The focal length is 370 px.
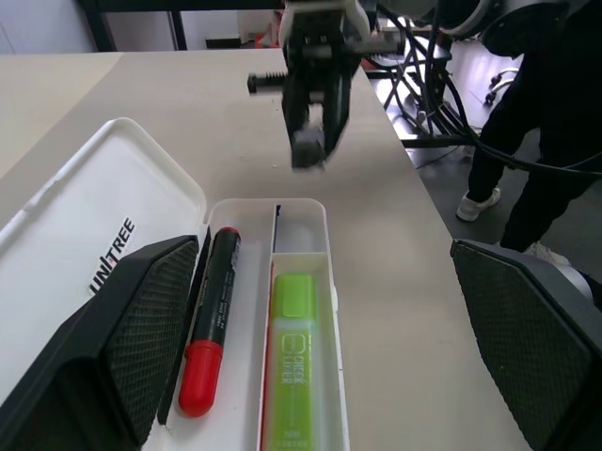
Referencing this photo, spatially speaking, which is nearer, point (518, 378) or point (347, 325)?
point (518, 378)

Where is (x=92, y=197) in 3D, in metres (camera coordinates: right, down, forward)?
(-0.099, -0.015, 0.179)

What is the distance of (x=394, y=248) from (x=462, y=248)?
0.150 m

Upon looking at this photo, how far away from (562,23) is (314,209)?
0.233 meters

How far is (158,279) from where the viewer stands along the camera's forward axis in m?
0.075

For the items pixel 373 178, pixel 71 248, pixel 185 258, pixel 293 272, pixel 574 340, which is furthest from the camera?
pixel 373 178

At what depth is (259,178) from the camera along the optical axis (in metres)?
0.314

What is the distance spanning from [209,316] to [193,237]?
0.101 m

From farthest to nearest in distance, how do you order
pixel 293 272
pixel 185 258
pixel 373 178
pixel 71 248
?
1. pixel 373 178
2. pixel 293 272
3. pixel 71 248
4. pixel 185 258

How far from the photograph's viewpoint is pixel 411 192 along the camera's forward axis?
29.9cm

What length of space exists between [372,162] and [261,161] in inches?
3.98

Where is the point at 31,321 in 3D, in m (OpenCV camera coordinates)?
(-0.096, 0.034, 0.134)

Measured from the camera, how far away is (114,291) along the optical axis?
67 mm

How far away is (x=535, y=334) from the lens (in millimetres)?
68

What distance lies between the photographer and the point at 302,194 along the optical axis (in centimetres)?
29.7

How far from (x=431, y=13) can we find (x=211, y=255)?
238 mm

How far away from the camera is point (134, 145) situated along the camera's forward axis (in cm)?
22.3

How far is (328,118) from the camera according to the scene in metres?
0.231

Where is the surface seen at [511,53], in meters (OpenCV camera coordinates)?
(0.170, -0.141, 0.296)

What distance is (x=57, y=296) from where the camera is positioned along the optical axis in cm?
14.5

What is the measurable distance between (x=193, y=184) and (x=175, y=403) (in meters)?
0.144

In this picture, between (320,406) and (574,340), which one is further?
(320,406)

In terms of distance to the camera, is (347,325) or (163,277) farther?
(347,325)
